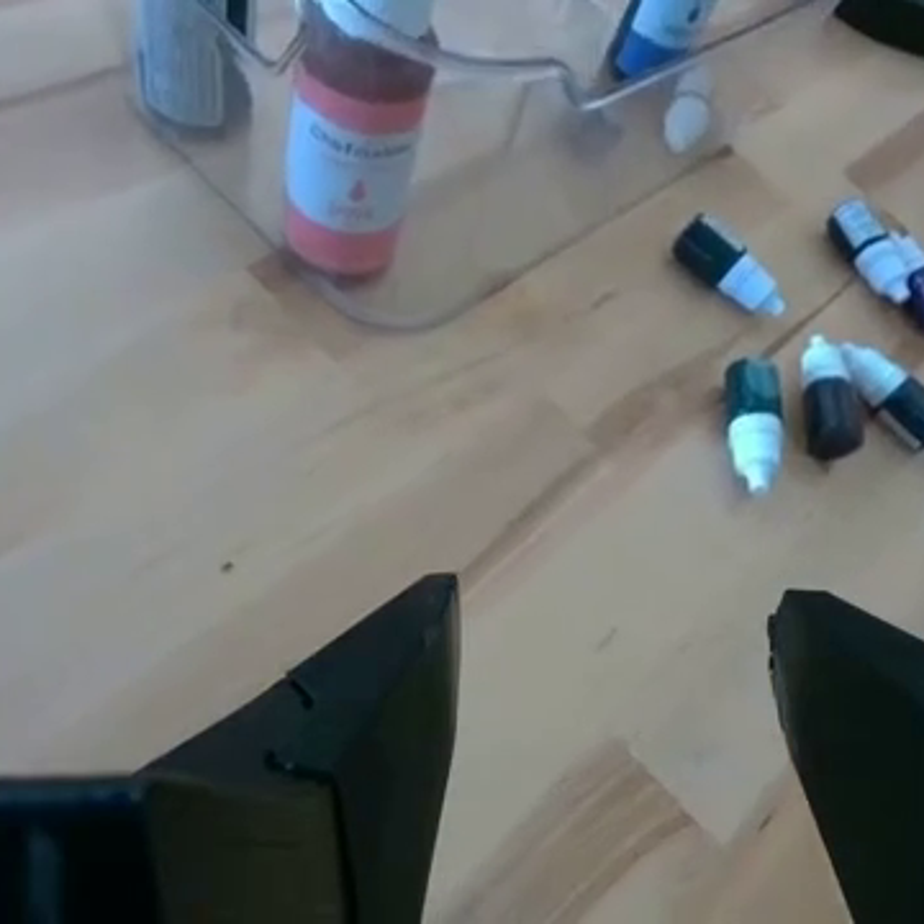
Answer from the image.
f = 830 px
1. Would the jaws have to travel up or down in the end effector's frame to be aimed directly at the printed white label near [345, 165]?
Go up.
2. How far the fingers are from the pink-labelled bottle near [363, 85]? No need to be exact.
About 16 cm.
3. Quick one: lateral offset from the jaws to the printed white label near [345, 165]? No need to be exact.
That's 7 cm left.
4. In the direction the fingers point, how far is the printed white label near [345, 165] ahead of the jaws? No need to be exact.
Approx. 15 cm.
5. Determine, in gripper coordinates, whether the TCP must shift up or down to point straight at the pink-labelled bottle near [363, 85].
Move up.
